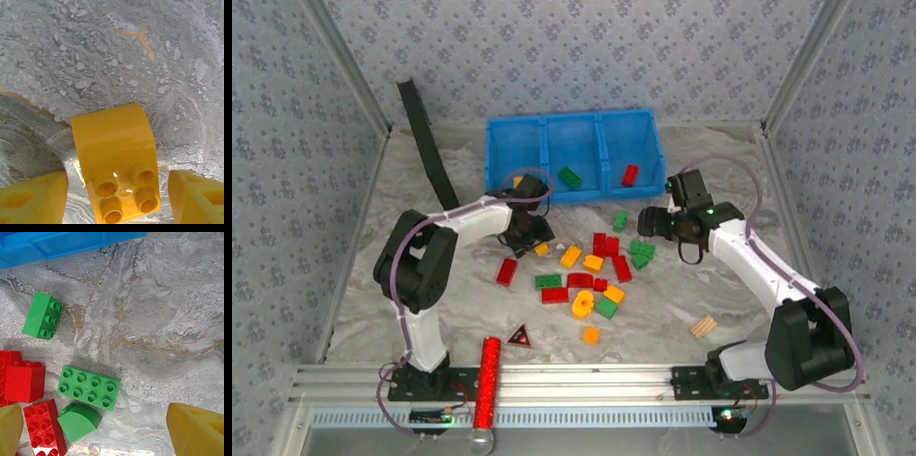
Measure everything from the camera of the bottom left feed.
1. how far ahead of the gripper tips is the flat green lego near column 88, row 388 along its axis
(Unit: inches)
Estimated 3.3 in.
